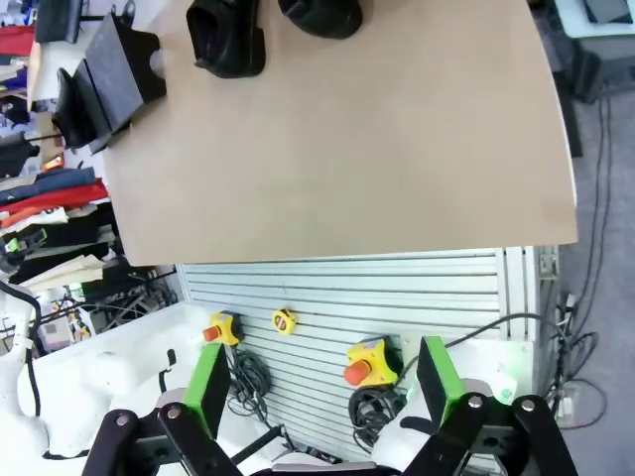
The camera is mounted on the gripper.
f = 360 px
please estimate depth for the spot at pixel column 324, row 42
426 mm
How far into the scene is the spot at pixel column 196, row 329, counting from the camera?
1013 mm
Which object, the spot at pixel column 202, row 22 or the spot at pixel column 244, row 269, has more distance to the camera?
the spot at pixel column 244, row 269
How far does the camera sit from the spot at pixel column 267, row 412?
1047 mm
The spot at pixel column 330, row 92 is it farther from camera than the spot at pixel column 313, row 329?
no
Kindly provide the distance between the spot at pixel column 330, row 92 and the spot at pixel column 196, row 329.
819 mm
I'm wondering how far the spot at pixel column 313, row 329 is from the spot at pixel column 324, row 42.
592 mm
